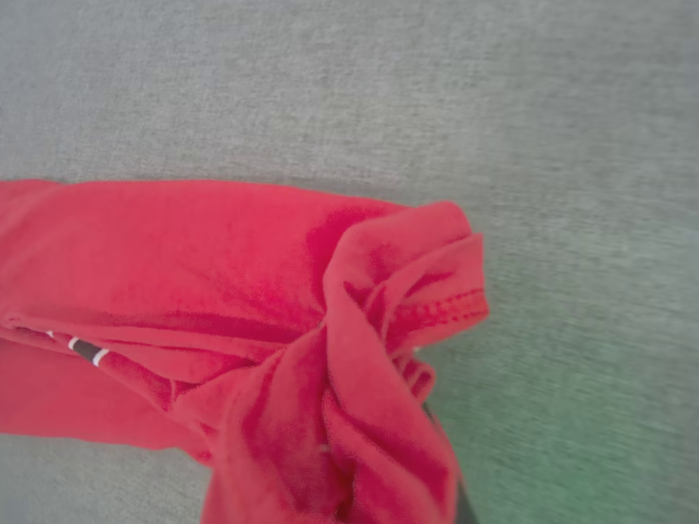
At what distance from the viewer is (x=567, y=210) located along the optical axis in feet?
0.37

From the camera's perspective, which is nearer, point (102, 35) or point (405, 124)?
point (405, 124)

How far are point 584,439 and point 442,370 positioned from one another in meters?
0.04

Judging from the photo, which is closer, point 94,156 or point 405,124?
point 405,124

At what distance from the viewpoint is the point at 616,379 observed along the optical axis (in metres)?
0.10

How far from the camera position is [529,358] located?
0.365ft

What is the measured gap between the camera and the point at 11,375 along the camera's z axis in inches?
7.16

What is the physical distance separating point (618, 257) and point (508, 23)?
0.286 feet

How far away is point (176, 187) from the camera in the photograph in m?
0.15

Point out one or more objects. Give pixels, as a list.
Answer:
- cloth [345, 367]

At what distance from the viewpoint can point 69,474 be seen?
182 millimetres

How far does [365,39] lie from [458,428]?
144mm

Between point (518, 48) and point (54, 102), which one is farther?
point (54, 102)

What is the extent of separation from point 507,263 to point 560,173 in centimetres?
3.2

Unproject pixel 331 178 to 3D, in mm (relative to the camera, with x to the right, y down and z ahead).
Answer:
(-7, -31, 139)

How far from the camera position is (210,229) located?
0.456 ft

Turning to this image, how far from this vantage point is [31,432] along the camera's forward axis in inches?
6.96

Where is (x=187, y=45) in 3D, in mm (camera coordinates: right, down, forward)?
(-78, -105, 177)
